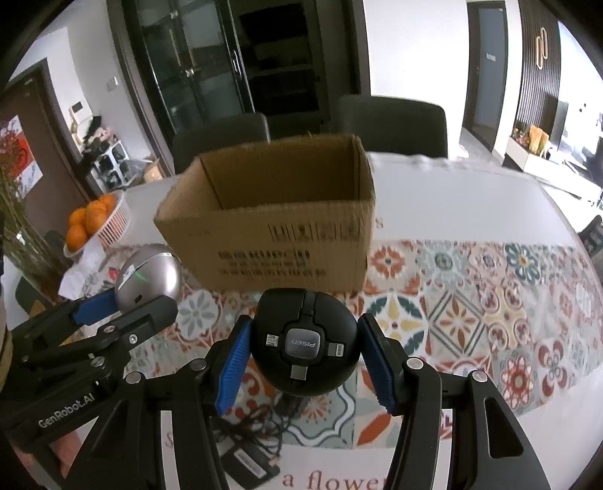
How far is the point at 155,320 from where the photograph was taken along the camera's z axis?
10.8 centimetres

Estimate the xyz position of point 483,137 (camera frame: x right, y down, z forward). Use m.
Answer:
(2.448, -1.680, 2.138)

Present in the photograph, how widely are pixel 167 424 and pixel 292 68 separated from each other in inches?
130.87

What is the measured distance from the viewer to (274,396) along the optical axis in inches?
9.14

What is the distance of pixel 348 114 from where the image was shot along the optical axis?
24.54 inches

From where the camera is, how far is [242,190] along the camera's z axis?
0.352 meters

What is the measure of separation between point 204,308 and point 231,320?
5.1 cm

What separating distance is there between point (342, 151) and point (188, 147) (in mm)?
595

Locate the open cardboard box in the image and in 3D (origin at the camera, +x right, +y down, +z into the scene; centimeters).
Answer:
(271, 222), at (-3.0, -3.3, 20.5)

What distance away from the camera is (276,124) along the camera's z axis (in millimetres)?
2598

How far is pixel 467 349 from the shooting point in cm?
22.4

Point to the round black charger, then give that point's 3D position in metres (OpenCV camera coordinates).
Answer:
(303, 341), at (-0.001, 0.037, 0.099)

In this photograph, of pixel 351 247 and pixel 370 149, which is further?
pixel 370 149

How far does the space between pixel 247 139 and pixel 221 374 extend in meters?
0.658

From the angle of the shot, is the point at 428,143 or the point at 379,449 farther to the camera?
the point at 428,143

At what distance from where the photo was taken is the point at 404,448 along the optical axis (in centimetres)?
4.1

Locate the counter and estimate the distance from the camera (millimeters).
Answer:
[452,211], 373 millimeters

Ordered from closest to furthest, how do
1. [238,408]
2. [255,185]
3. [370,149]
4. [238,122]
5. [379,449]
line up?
[379,449], [238,408], [255,185], [238,122], [370,149]

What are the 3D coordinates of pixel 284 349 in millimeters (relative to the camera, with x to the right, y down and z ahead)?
(-9, 41, 100)

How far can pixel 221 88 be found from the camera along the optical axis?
1137 mm
